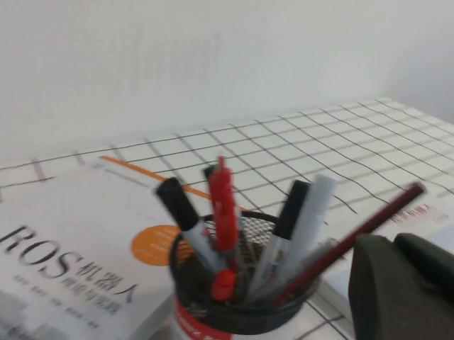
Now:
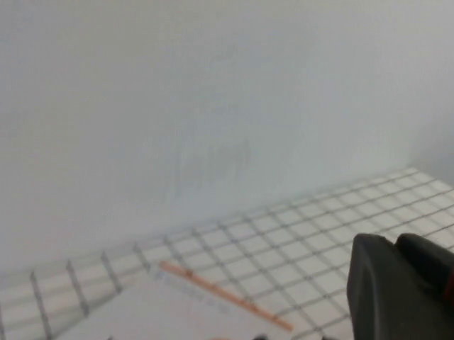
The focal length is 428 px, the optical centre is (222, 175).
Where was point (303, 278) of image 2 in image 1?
[268, 182]
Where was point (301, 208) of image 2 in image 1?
[269, 124]
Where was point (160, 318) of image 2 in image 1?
[96, 203]
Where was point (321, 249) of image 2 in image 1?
[288, 158]
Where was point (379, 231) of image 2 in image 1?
[352, 146]
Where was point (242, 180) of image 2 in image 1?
[203, 85]
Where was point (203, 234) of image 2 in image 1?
[157, 142]
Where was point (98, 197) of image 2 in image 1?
[28, 79]
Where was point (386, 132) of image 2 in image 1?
[362, 49]
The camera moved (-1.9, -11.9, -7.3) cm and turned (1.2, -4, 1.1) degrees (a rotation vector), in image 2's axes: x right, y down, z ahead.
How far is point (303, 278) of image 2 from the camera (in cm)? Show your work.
Same point in image 1: (268, 182)
Lens distortion: small
Without the rotation = (268, 182) rotated by (-1.2, 4, -1.1) degrees = (299, 190)
Shift in y = 190 − 278 = -88 px
Pixels from centre = 190 − 175 = 15 px
Depth = (focal length × move down − pixels from centre × move ahead) ÷ shift = (428 × (-11.9) − 15 × (-7.3)) ÷ (-88) = (-5093.2 − (-109.5)) ÷ (-88) = -4983.7 ÷ (-88) = 56.6 cm
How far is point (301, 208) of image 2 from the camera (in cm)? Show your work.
Same point in image 1: (269, 124)
Lens distortion: small
Without the rotation = (269, 124) rotated by (-1.2, 4, -1.1) degrees = (298, 131)
Shift in y = 131 − 208 = -77 px
Pixels from centre = 131 − 175 = -44 px
Depth = (focal length × move down − pixels from centre × move ahead) ÷ shift = (428 × (-11.9) − (-44) × (-7.3)) ÷ (-77) = (-5093.2 − 321.2) ÷ (-77) = -5414.4 ÷ (-77) = 70.3 cm
